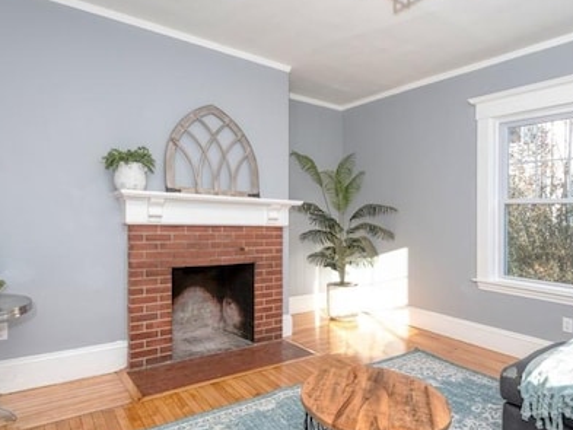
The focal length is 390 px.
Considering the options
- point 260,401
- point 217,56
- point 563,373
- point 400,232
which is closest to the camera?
point 563,373

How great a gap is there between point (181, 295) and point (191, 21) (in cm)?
242

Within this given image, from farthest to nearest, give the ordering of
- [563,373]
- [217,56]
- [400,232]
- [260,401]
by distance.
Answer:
1. [400,232]
2. [217,56]
3. [260,401]
4. [563,373]

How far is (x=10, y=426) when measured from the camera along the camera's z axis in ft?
7.10

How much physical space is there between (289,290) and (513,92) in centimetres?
292

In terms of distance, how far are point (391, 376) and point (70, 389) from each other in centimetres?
215

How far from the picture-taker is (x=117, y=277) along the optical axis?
9.70 ft

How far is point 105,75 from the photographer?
2906mm

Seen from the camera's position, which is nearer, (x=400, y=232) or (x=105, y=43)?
(x=105, y=43)

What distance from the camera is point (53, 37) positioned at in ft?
8.92

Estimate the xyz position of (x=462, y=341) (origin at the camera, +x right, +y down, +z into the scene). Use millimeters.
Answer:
(1701, 1222, 3680)

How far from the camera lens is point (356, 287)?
4391 millimetres

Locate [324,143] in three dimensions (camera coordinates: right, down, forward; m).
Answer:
(0.49, -0.92, 4.98)

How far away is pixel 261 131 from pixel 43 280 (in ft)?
7.09

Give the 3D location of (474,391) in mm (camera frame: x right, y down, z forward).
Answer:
(1282, 1201, 2596)

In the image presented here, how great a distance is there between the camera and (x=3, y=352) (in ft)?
8.42

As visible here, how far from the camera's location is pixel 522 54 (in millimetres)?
3328

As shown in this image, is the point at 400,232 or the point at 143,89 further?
the point at 400,232

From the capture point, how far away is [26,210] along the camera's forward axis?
2.62 m

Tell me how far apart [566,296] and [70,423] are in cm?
362

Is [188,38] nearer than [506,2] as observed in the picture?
No

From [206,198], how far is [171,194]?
1.04ft

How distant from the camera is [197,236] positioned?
10.7 feet
